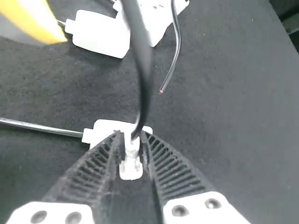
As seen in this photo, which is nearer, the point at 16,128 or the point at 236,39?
the point at 16,128

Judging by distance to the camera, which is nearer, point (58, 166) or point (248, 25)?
point (58, 166)

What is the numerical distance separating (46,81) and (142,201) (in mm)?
131

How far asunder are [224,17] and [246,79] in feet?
0.30

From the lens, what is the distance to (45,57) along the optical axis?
7.12 inches

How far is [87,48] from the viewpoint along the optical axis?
19.5cm

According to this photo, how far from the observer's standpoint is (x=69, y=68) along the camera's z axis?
18.7 cm

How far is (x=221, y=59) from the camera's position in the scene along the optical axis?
0.894ft

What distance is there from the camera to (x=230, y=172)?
9.30 inches

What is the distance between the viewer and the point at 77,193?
0.269 ft

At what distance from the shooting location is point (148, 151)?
112 millimetres

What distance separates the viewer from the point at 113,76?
7.99 inches

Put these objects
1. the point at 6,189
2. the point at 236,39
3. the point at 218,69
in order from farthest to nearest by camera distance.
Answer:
the point at 236,39 > the point at 218,69 > the point at 6,189

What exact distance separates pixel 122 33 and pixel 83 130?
3.63 inches

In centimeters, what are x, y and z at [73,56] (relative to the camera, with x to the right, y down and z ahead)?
(-6.6, -4.7, 19.1)

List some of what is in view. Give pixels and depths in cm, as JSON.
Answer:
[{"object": "plug", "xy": [129, 167], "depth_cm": 13.3}, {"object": "cloth", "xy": [224, 93], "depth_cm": 26.0}, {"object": "socket", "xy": [101, 129], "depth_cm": 17.1}]

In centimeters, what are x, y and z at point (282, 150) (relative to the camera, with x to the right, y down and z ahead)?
(17.9, 5.4, 28.1)

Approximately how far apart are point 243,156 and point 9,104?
0.24 m
